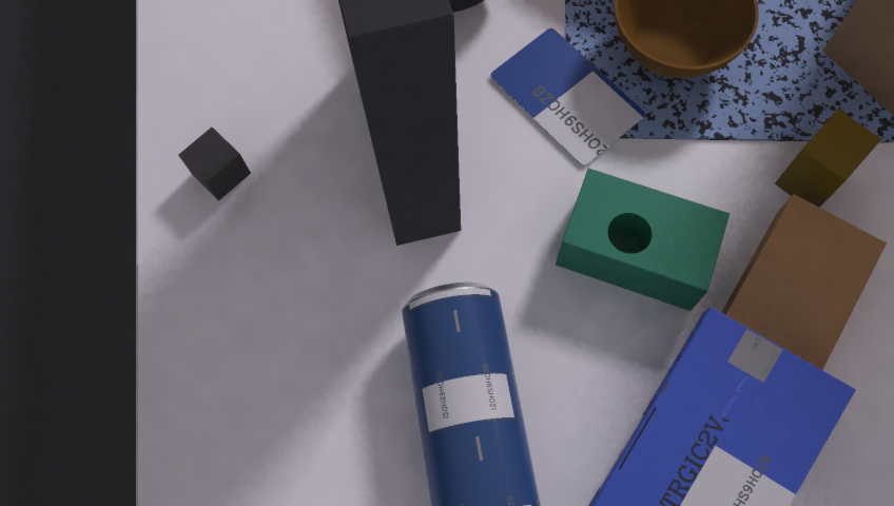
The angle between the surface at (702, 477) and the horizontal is 13 degrees.
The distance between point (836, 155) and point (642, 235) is 11.2 centimeters.
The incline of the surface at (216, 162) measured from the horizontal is 0 degrees.
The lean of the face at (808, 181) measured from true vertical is 0 degrees.
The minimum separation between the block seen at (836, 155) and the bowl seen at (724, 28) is 6.2 centimeters.
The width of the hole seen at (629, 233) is 2.4 centimeters.
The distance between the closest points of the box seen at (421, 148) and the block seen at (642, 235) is 5.9 centimeters.
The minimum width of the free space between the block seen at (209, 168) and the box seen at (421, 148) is 7.6 centimeters.
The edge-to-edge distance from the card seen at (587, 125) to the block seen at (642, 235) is 1.9 centimeters.
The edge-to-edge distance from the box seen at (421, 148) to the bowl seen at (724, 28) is 11.7 centimeters.
